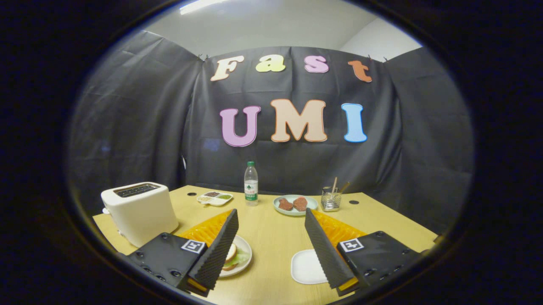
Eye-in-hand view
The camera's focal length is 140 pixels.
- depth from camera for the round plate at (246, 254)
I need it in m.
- 0.255 m
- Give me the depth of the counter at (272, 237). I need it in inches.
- 15.0 in
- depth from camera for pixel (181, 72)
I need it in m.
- 0.846 m
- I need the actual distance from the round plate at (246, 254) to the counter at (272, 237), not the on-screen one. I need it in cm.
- 14.2 cm
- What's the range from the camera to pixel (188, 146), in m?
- 0.979 m
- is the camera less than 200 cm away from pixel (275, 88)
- Yes
